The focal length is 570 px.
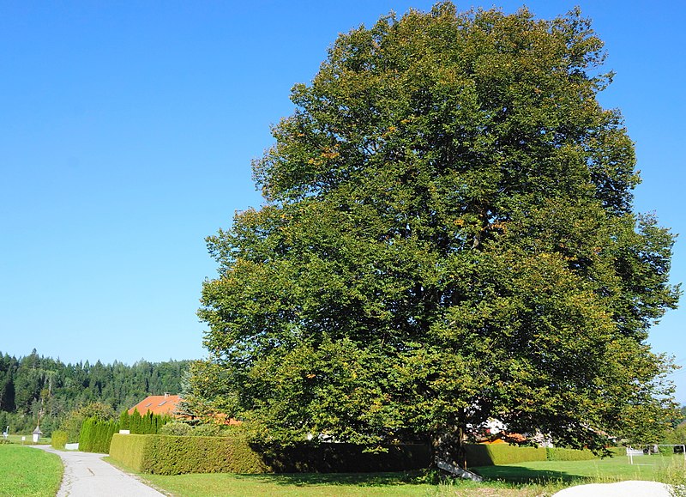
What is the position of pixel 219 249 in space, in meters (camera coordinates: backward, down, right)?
(-23.05, 0.03, -5.02)

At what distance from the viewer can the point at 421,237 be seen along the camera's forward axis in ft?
66.3

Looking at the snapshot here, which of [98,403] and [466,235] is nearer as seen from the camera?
[466,235]

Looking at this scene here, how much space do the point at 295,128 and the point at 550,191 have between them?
1018 centimetres

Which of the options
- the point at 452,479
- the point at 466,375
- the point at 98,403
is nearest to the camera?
the point at 466,375

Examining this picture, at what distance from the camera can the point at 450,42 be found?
2200 cm

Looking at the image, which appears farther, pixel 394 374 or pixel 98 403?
pixel 98 403

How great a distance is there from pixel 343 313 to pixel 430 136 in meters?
7.06

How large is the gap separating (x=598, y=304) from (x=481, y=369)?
4.05 metres

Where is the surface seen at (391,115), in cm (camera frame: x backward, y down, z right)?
(-2033, -475, 173)

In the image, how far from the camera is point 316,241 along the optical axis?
63.8 feet

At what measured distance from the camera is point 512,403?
18.0m

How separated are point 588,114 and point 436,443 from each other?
13311mm

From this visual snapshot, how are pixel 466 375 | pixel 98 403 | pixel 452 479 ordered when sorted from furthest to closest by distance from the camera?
1. pixel 98 403
2. pixel 452 479
3. pixel 466 375

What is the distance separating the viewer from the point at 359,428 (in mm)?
18625

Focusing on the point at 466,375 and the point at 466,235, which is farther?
the point at 466,235

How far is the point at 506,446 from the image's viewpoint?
4538 centimetres

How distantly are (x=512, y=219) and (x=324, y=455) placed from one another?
1471cm

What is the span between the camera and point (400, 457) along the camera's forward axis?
29.2 meters

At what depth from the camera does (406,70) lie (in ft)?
69.0

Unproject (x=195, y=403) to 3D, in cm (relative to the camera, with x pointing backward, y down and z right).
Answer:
(-3403, 924, -880)

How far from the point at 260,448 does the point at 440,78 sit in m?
17.9

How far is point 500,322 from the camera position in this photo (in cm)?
1738
